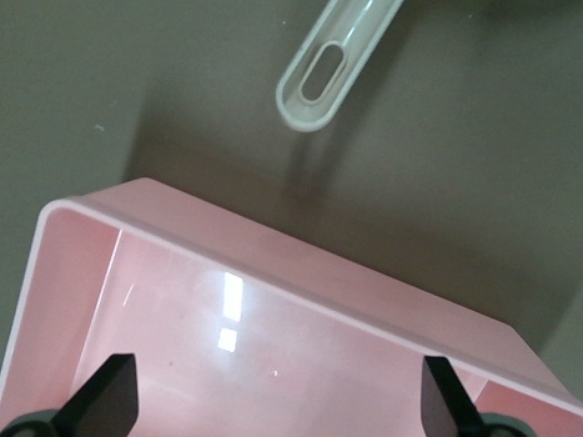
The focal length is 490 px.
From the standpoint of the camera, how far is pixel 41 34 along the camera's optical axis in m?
0.32

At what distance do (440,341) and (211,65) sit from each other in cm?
22.3

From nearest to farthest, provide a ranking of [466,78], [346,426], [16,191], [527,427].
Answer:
[527,427], [466,78], [16,191], [346,426]

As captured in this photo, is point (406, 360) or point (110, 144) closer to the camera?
point (110, 144)

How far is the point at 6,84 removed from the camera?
335 mm

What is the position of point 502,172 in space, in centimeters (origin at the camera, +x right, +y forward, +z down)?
(14.4, 32.3, -3.1)

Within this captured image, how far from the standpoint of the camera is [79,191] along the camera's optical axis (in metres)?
0.35

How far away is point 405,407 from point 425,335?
0.14 m

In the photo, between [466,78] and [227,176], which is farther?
[227,176]

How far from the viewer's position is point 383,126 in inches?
12.63

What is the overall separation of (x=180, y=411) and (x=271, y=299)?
0.13 metres

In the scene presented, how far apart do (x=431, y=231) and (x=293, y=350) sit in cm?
13.8

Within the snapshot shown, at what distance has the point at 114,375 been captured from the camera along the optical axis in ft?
0.45

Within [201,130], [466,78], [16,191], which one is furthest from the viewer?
[16,191]

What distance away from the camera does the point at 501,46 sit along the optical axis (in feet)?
0.98

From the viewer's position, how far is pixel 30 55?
32.8cm

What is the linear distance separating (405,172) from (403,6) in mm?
107

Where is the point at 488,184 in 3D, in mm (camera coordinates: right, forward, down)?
(135, 326, -24)

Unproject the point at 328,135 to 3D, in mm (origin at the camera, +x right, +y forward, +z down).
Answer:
(25, 326, -56)

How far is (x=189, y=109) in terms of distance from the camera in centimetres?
32.9

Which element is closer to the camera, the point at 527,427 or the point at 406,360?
the point at 527,427

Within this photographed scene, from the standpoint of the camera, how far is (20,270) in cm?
37.9

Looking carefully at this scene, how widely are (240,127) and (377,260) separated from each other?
135 millimetres
